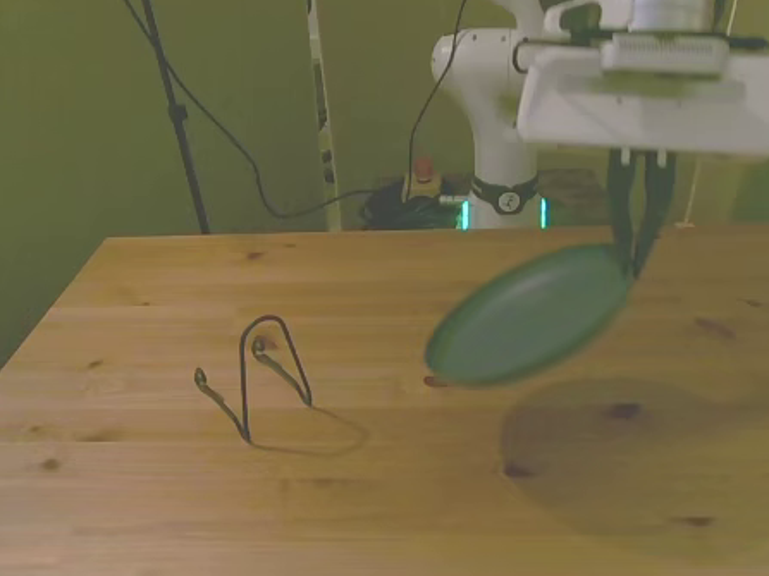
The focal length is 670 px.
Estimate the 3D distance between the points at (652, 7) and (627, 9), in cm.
1.8
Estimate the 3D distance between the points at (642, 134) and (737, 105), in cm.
7.0
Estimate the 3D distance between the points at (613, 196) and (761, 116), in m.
0.119
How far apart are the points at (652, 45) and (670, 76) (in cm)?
2.8
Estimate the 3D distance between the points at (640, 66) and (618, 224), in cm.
12.2
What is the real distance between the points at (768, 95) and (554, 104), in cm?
15.4
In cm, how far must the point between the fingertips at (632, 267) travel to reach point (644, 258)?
1.5
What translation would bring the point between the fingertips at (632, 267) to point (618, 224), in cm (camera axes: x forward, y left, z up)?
-0.8, 1.3, 3.3
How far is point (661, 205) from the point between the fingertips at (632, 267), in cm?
5.2
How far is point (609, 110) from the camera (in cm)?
51.7
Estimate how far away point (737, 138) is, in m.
0.500
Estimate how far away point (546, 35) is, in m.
0.519
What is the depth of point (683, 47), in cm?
50.4
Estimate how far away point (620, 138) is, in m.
0.516
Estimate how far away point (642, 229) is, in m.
0.516
